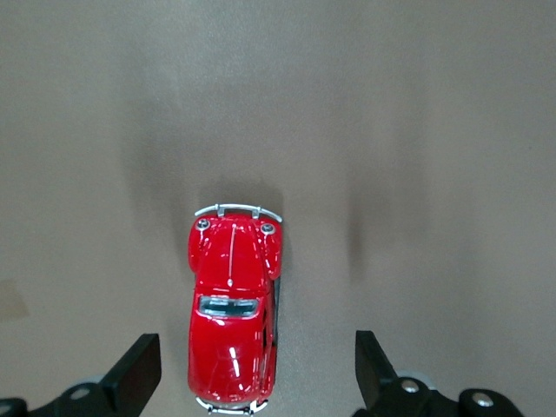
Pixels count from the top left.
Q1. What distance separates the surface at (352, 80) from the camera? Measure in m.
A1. approximately 0.164 m

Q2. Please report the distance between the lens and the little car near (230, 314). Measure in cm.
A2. approximately 14.7 cm

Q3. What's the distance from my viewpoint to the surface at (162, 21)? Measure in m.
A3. approximately 0.160 m

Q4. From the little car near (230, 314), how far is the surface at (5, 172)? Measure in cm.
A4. approximately 14.1 cm

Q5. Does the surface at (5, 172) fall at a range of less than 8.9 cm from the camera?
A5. nope

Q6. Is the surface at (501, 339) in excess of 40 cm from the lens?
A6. nope

